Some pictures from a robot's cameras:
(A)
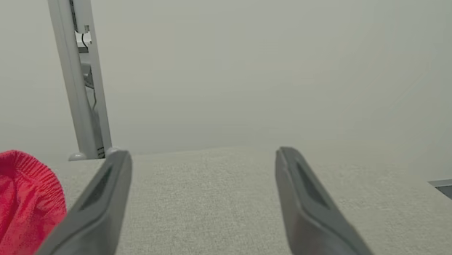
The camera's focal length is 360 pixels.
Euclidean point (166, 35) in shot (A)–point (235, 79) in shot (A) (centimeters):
16
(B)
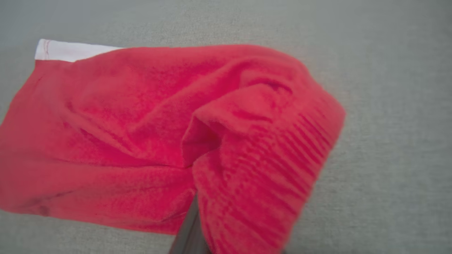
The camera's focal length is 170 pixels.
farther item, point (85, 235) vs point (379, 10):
point (379, 10)
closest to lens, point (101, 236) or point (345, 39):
point (101, 236)
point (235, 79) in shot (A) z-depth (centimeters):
73
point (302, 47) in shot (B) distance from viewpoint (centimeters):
14
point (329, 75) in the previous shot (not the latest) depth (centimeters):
77
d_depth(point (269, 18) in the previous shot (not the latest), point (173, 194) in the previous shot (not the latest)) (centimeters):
31
